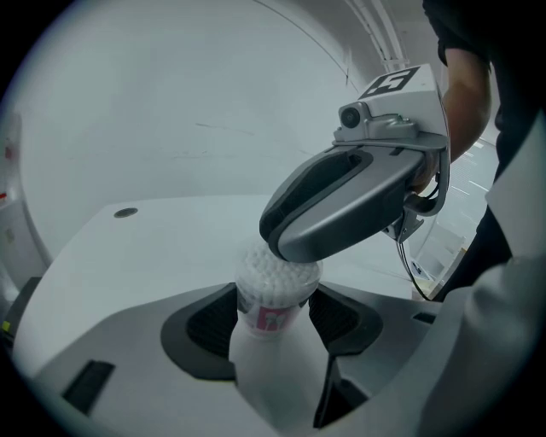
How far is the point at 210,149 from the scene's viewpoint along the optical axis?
0.56 meters

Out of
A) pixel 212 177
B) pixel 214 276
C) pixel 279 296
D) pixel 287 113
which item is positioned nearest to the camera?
pixel 279 296

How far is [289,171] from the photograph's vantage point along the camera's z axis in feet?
2.94

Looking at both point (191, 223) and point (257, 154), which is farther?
point (257, 154)

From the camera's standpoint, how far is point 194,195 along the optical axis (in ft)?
1.96

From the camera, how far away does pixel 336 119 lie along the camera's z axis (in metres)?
0.97

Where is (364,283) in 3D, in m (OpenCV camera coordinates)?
(0.191, 0.133, 0.218)

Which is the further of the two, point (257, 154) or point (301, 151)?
point (301, 151)

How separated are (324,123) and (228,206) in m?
1.10

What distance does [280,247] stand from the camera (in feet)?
0.20

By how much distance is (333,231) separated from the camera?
54mm

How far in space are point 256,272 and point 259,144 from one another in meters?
0.78

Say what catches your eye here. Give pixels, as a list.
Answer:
- clear cotton swab container (271, 301)

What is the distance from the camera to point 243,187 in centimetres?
74.2

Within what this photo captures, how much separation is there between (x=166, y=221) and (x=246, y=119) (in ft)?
2.12

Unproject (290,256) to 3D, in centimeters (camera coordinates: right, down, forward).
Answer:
(0.9, 1.8, 6.3)

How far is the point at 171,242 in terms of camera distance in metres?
0.19

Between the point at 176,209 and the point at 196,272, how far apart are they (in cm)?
24.7
